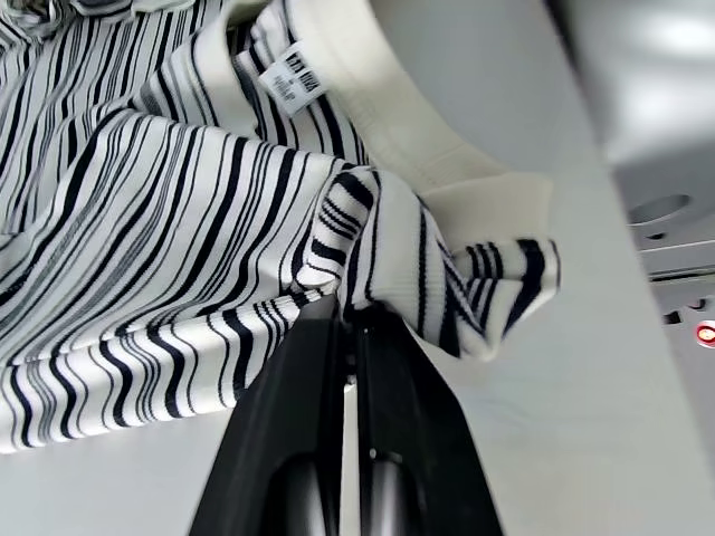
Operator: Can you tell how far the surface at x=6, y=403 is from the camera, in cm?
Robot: 13.7
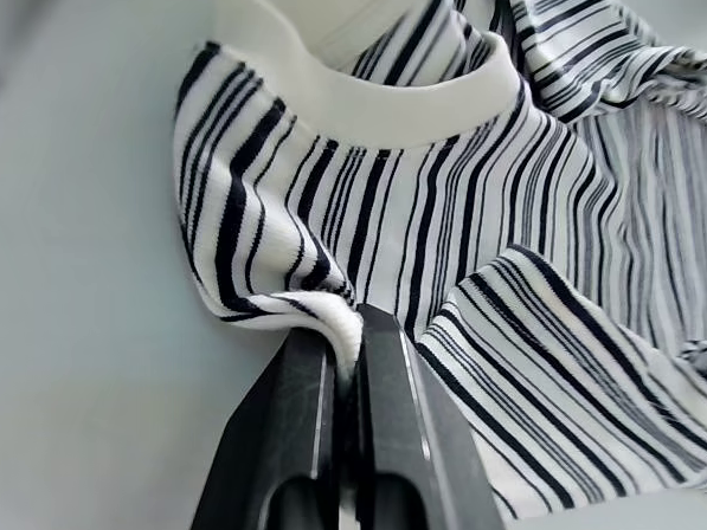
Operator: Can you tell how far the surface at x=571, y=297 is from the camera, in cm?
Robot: 11.7
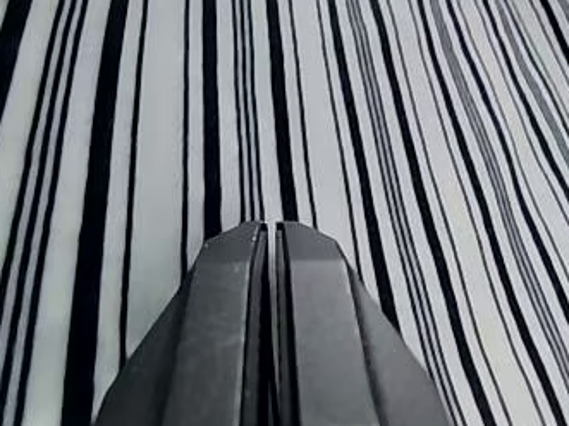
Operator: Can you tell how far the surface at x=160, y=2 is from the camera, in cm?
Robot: 13.6
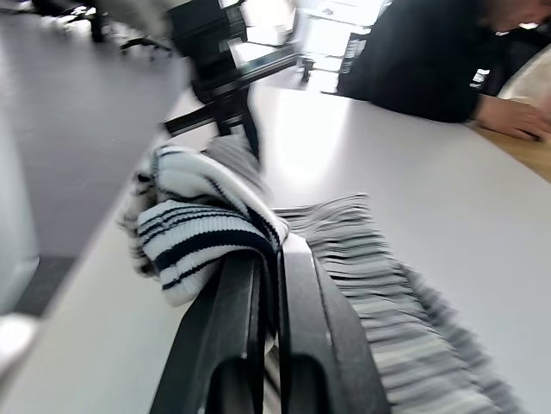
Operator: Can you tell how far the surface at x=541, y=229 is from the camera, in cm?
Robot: 35.6
